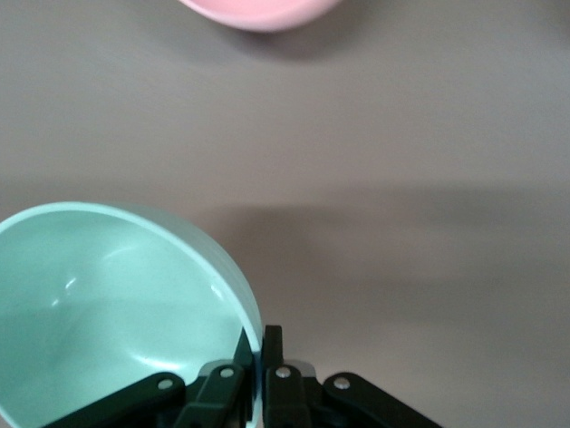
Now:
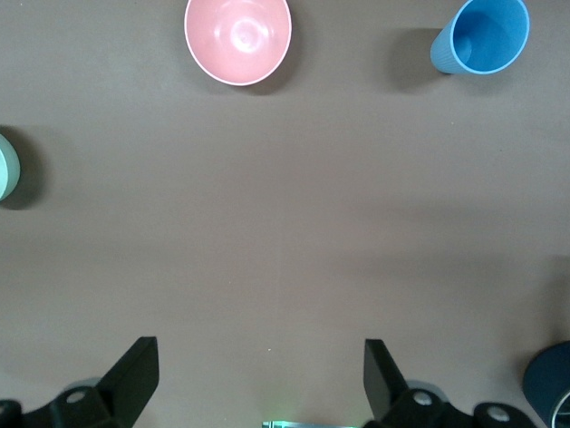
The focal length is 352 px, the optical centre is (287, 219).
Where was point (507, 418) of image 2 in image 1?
on the gripper
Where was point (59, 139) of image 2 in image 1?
out of view
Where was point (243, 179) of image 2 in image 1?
[265, 233]
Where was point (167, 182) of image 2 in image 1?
hidden
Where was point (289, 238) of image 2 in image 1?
[354, 340]
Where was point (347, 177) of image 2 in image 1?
[475, 226]
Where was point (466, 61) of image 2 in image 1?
out of view
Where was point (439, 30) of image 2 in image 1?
out of view
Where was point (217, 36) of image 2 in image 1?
out of view
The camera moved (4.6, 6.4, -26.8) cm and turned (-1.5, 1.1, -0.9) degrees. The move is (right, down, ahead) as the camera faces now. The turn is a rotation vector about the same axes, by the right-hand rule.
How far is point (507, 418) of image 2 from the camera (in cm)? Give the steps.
Match in image 1: it moves with the camera, so can't triangulate
Depth: about 9.2 cm
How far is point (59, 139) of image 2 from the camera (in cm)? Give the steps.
Match in image 1: out of view, so can't triangulate
Depth: about 54.2 cm
